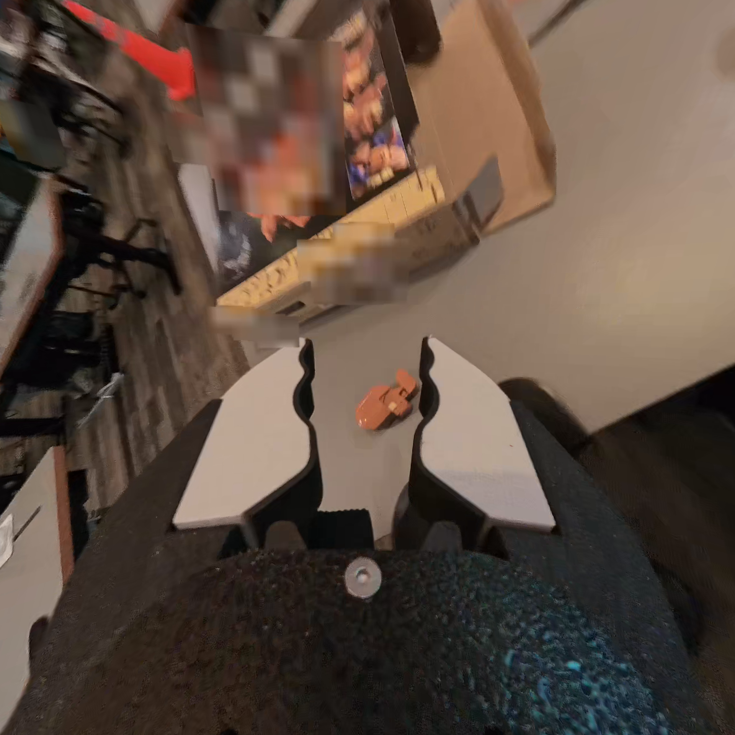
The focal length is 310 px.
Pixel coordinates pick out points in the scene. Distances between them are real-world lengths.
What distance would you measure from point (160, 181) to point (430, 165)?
10.617 ft

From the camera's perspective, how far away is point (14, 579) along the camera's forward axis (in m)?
1.176

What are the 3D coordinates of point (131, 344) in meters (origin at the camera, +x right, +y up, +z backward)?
(-1.964, 0.190, -2.566)

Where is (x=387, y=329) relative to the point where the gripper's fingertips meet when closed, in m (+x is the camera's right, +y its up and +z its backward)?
(0.023, 0.030, -0.191)

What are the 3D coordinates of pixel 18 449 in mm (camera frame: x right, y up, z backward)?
(-3938, -924, -3484)

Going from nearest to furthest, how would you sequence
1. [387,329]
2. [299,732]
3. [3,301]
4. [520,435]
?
[299,732], [520,435], [387,329], [3,301]

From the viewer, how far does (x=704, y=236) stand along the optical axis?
0.692ft

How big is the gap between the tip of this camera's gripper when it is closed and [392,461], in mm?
203

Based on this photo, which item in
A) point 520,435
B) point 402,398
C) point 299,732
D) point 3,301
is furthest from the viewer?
point 3,301

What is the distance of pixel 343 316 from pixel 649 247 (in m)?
0.276

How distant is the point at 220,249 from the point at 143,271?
2.882m

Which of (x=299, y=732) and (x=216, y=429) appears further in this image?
(x=216, y=429)

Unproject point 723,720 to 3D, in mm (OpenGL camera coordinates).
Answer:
(796, -789, -690)

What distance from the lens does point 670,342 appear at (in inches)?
8.43

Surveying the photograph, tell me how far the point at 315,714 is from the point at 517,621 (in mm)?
29

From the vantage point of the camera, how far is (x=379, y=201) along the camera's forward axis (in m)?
0.264

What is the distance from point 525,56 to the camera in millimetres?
266

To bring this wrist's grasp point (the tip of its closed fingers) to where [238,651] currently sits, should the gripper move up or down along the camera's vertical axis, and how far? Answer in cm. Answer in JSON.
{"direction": "down", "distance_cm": 4.9}

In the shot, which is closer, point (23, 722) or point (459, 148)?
point (23, 722)

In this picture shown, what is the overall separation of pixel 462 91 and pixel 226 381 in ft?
5.979

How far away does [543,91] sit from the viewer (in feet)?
0.910

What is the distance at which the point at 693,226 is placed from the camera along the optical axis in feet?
0.704

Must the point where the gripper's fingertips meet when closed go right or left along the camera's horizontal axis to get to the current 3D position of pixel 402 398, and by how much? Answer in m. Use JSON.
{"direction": "right", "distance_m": 0.034}

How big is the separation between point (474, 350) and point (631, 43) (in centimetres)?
27.0

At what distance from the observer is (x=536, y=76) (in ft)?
0.844

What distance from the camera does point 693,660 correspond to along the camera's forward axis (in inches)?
28.44

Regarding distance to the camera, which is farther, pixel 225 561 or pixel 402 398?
pixel 402 398
